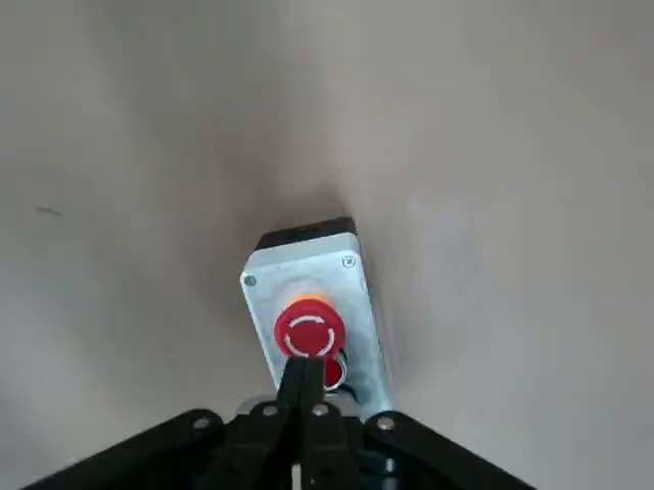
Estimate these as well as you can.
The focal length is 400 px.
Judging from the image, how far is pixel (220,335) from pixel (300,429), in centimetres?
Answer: 21.7
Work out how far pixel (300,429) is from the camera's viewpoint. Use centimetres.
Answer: 11.3
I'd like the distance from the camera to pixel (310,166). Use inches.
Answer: 10.4
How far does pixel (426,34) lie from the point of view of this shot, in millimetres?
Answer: 233
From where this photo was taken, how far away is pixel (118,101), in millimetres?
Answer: 250
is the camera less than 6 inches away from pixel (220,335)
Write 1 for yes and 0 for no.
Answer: 0
